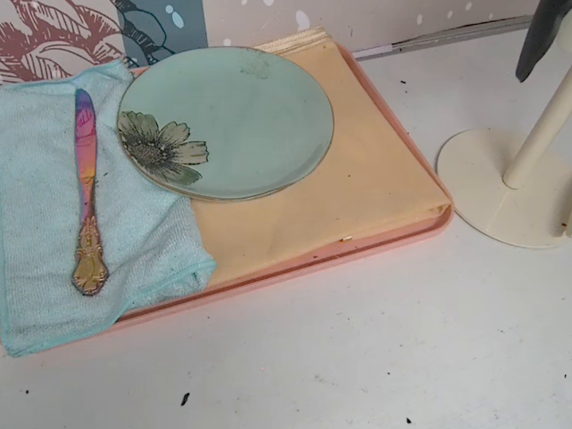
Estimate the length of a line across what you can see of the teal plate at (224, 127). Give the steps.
True size: about 19.6 cm
Edge pixels: (117, 123), (333, 123)
Size in pixels = 333 - 117 = 216 px
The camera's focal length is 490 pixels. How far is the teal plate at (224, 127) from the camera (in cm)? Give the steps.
Depth = focal length * true size / size in pixels = 490 * 19.6 / 216 = 44.5 cm
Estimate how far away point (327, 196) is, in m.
0.429
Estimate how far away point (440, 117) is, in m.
0.514
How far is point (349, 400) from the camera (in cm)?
34.0
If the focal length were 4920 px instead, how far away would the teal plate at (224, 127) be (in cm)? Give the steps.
Depth = focal length * true size / size in pixels = 4920 * 19.6 / 216 = 446.4 cm
